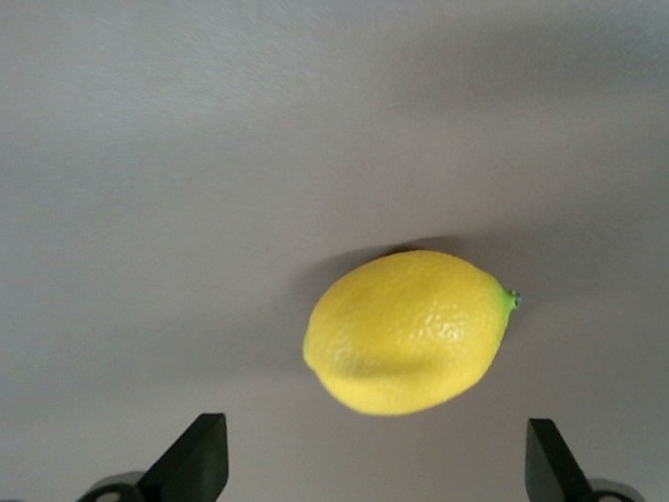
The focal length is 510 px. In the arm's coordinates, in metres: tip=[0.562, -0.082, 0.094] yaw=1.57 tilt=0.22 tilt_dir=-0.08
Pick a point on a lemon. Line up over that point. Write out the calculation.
Lemon: at (407, 332)
Spot straight below the gripper: (383, 392)
Error right in the picture ≈ 0.009 m
Error up in the picture ≈ 0.023 m
Picture right, in the arm's axes = (cos(yaw), sin(yaw)) = (cos(1.57), sin(1.57)) = (0.001, 1.000)
Picture up, in the arm's axes = (-sin(yaw), cos(yaw)) = (-1.000, 0.001)
Move = error right · picture right + error up · picture up = 0.009 · (0.001, 1.000) + 0.023 · (-1.000, 0.001) = (-0.023, 0.009) m
New position = tip + move = (0.562, -0.082) + (-0.023, 0.009) = (0.539, -0.073) m
Length of the move = √((-0.023)² + 0.009²) = 0.025 m
Lined up before the move (within 0.02 m)? 0.025 ≥ 0.02, so no
